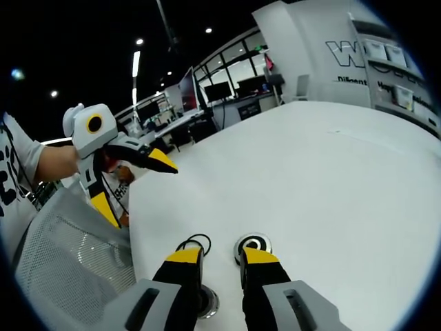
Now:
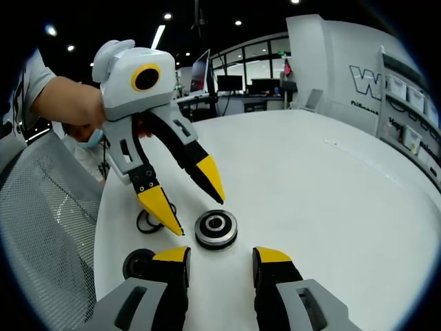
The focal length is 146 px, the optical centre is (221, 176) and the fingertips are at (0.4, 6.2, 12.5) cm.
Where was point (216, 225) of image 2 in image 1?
[253, 248]
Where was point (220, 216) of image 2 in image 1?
[255, 239]
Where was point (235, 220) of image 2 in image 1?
[269, 240]
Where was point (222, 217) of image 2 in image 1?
[257, 240]
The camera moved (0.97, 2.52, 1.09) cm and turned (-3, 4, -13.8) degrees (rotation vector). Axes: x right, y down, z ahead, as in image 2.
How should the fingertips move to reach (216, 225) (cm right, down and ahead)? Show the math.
Match in image 1: (253, 248)
Lens distortion: too large to triangulate
Depth: about 13.4 cm
Right of the camera: about -0.6 cm
Down from the camera: about 4.7 cm
From the fingertips = (right, down, depth) - fingertips = (-0.6, 4.7, 13.4) - (0.4, 6.2, 12.5) = (-1.0, -1.5, 0.9) cm
Between the fingers? maybe
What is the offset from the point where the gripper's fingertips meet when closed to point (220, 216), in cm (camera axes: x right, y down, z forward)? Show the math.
Match in image 1: (255, 239)
Lens distortion: too large to triangulate
Depth: about 14.4 cm
Right of the camera = (x - centre x) * depth / focal length = (220 - 221) * 14.4 / 146 = -0.1 cm
Down from the camera = (y - centre y) * depth / focal length = (216 - 176) * 14.4 / 146 = 3.9 cm
From the fingertips = (right, down, depth) - fingertips = (-0.1, 3.9, 14.4) - (0.4, 6.2, 12.5) = (-0.5, -2.3, 1.9) cm
Between the fingers? no
